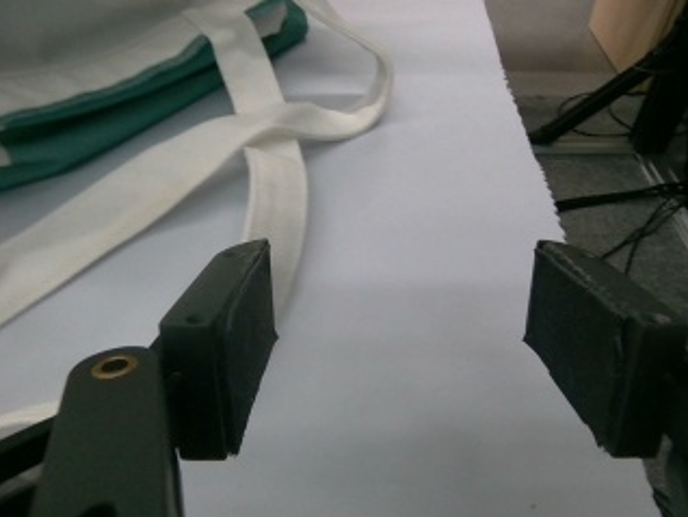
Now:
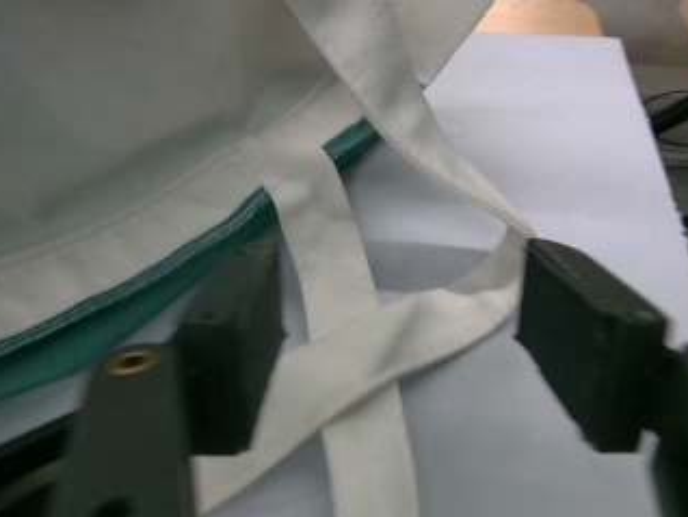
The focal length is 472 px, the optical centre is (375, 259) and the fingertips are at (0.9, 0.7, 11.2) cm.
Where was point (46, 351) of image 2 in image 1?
[59, 137]
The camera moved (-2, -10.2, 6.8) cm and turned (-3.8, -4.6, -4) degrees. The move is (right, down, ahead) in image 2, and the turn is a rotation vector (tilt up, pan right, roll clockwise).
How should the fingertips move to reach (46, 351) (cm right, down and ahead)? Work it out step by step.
Match in image 1: (59, 137)
Lens distortion: small
With the camera's turn undone = (59, 137) rotated by (3.8, 4.6, 4) degrees = (115, 90)
Shift in y = 90 - 351 = -261 px
Pixels from centre = 90 - 259 = -169 px
Depth = (focal length * move down - pixels from centre * move ahead) / shift = (472 * (-10.2) - (-169) * 6.8) / (-261) = (-4814.4 - (-1149.2)) / (-261) = -3665.2 / (-261) = 14.0 cm
Right of the camera: about -9.9 cm
Down from the camera: about 2.8 cm
From the fingertips = (right, down, depth) - fingertips = (-9.9, 2.8, 14.0) - (0.9, 0.7, 11.2) = (-10.8, 2.1, 2.8) cm
Between the fingers? no
